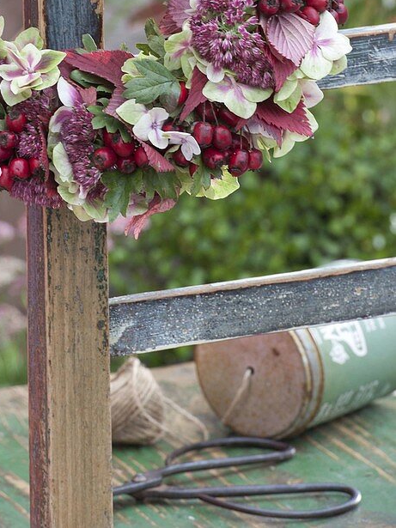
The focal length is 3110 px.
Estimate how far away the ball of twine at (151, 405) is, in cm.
210.0
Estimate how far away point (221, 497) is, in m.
2.001
